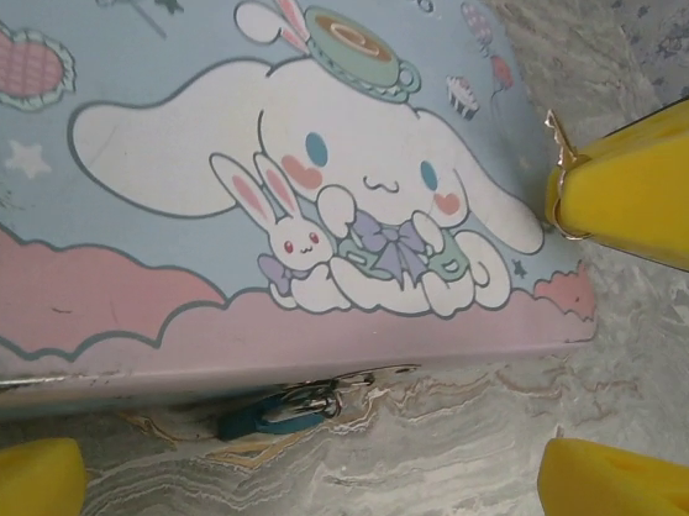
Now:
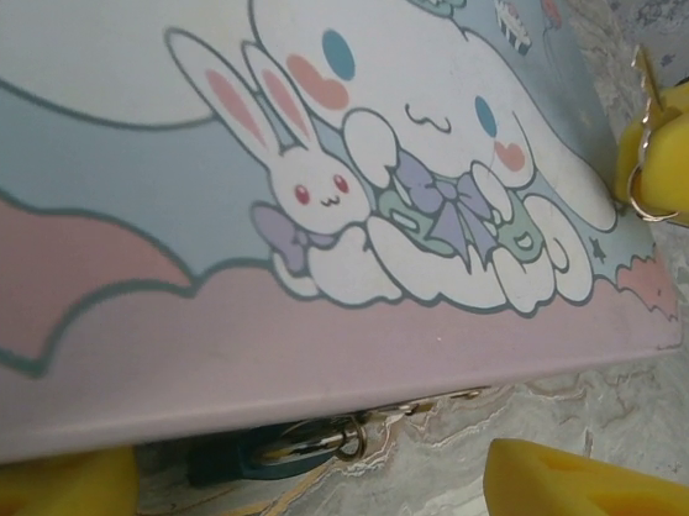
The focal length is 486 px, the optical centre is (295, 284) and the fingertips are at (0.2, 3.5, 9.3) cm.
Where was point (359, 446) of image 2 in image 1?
[337, 409]
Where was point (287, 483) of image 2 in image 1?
[284, 435]
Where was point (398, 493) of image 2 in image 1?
[375, 452]
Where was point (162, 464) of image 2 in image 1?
[191, 406]
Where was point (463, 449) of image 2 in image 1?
[436, 426]
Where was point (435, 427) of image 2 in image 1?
[412, 405]
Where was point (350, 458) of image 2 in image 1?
[330, 417]
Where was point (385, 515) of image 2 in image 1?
[363, 468]
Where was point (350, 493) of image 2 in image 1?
[334, 447]
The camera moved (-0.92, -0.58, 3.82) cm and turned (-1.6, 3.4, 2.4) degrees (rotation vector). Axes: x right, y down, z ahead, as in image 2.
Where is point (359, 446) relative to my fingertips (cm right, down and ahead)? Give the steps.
Match in image 1: (337, 409)
Lens distortion: small
With the camera's turn undone = (337, 409) rotated by (1.6, -3.4, -2.4) degrees = (313, 393)
Parallax in y = 393 - 446 = -53 px
Pixels from centre = 393 - 284 = 109 px
Depth = (focal length * move down - pixels from centre * move ahead) / parallax = (486 * (-0.58) - 109 * 3.82) / (-53) = (-281.88 - 416.38) / (-53) = -698.26 / (-53) = 13.2 cm
Right of the camera = (x - centre x) * depth / focal length = (359 - 295) * 13.2 / 486 = 1.7 cm
Down from the camera = (y - centre y) * depth / focal length = (446 - 284) * 13.2 / 486 = 4.4 cm
Offset = (right, down, depth) - fingertips = (1.7, 4.4, 13.2) - (0.2, 3.5, 9.3) = (1.5, 0.9, 3.9) cm
Would the fingertips close on that exact spot? no
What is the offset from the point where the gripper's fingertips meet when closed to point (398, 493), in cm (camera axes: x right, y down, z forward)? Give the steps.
Match in image 1: (375, 452)
Lens distortion: small
With the camera's turn undone = (375, 452) rotated by (1.6, -3.4, -2.4) degrees = (352, 433)
Parallax in y = 433 - 493 = -60 px
Pixels from centre = 433 - 284 = 149 px
Depth = (focal length * move down - pixels from centre * move ahead) / parallax = (486 * (-0.58) - 149 * 3.82) / (-60) = (-281.88 - 569.18) / (-60) = -851.06 / (-60) = 14.2 cm
Right of the camera = (x - centre x) * depth / focal length = (398 - 295) * 14.2 / 486 = 3.0 cm
Down from the camera = (y - centre y) * depth / focal length = (493 - 284) * 14.2 / 486 = 6.1 cm
Offset = (right, down, depth) - fingertips = (3.0, 6.1, 14.2) - (0.2, 3.5, 9.3) = (2.8, 2.6, 4.9) cm
Would the fingertips close on that exact spot? no
